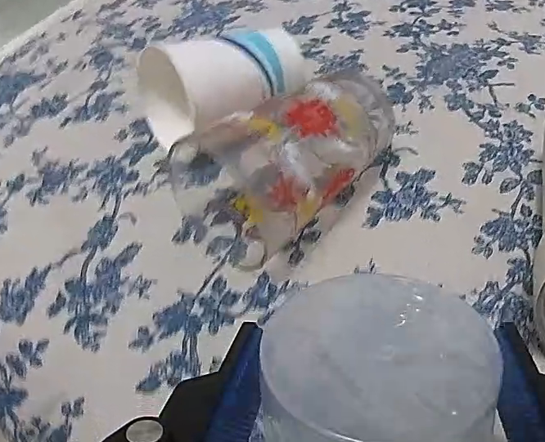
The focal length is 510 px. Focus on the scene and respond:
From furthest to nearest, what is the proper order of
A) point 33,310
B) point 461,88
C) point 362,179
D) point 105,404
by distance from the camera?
1. point 461,88
2. point 362,179
3. point 33,310
4. point 105,404

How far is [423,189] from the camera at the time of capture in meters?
0.27

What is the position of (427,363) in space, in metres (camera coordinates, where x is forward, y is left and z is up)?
(0.100, -0.032, -0.030)

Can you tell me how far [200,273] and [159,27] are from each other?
0.960 feet

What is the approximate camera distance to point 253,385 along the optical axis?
0.10 m

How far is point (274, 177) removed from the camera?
206mm

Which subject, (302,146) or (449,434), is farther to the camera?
(302,146)

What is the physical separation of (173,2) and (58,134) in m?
0.23

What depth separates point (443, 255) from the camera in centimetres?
23.2

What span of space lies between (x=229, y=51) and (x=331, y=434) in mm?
232

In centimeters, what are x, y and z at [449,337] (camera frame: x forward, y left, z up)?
(10.4, -3.8, -2.6)

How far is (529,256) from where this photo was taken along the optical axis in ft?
0.74

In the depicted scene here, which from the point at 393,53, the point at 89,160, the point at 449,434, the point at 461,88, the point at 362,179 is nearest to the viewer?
the point at 449,434

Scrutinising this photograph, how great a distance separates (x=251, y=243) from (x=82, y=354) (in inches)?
3.88

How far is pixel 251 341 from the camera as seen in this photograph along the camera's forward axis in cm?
11.2

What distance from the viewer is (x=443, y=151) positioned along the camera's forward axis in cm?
28.6

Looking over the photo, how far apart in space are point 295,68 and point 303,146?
0.344ft

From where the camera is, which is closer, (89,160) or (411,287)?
(411,287)

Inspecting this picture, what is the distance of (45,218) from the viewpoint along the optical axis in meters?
0.28

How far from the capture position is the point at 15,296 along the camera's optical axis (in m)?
0.24

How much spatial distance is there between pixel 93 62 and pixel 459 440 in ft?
1.35

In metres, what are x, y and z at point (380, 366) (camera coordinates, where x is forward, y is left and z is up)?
(0.100, -0.022, -0.030)

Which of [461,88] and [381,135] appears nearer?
[381,135]
